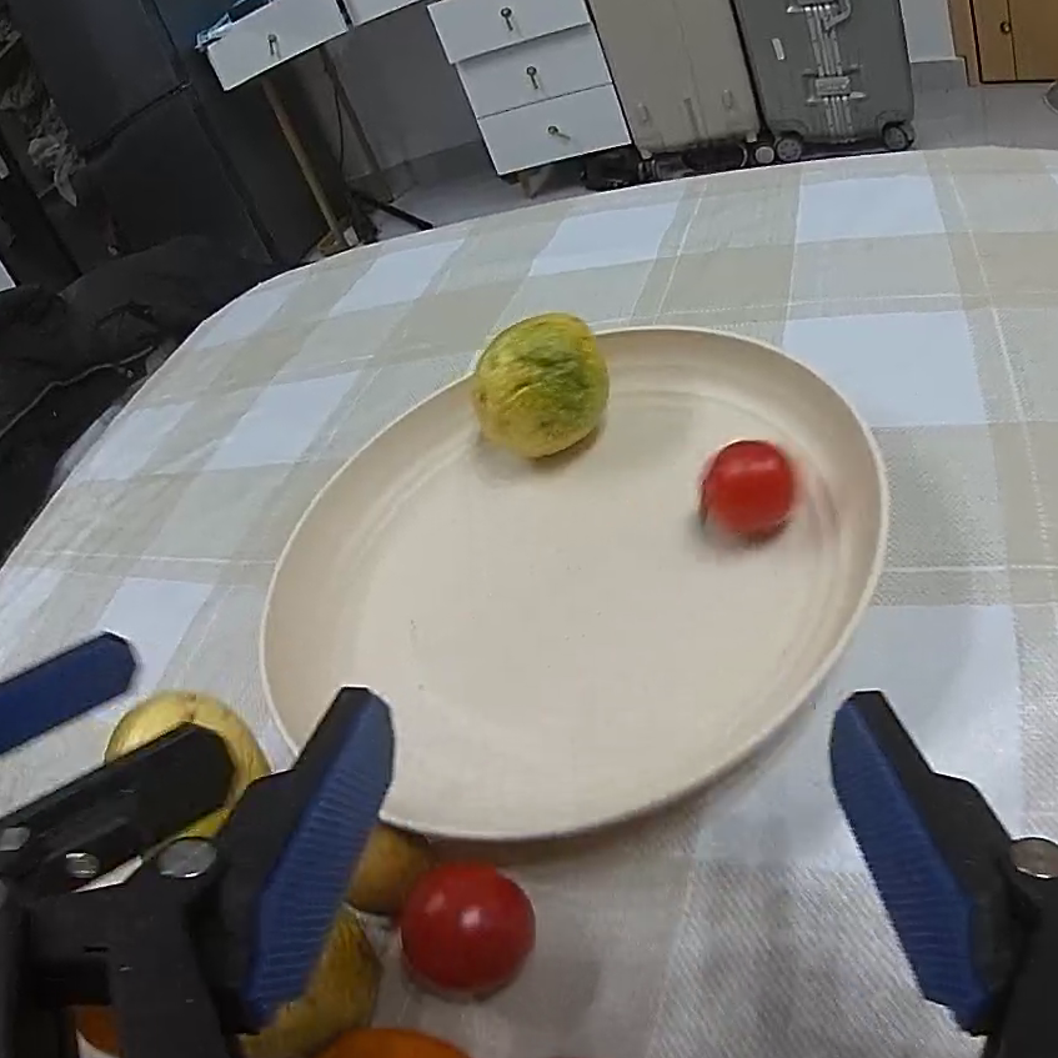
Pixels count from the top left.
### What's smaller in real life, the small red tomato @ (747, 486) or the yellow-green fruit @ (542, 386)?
small red tomato

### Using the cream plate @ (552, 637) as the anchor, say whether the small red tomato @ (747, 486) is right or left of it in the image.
right

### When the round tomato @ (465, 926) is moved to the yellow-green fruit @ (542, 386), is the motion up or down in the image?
up

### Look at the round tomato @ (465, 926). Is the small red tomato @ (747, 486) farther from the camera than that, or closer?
farther

